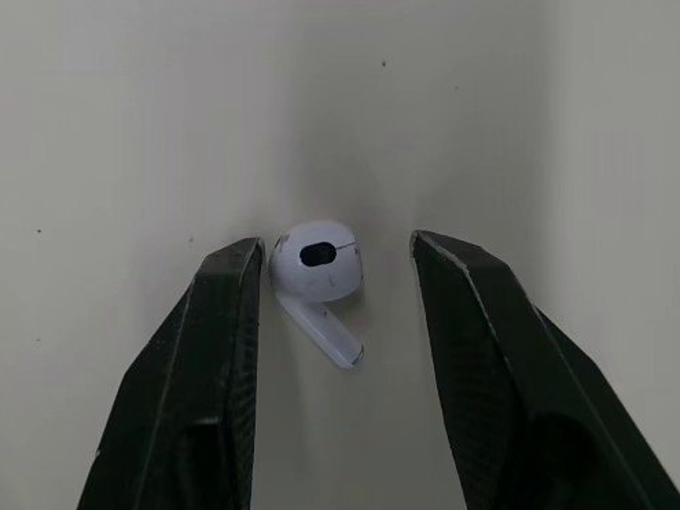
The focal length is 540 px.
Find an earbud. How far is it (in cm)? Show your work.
Location: (316, 257)
Opposite edges: (314, 221), (317, 342)
Size in the image = √((317 − 314)² + (342 − 221)²) = 121 px
Physical size ≈ 2.3 cm
Distance from the camera = focal length × physical size ÷ size in the image = 540 × 2.3 ÷ 121 = 10.3 cm
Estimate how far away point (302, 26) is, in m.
0.10
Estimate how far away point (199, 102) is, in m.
0.10
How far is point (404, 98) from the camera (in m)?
0.10
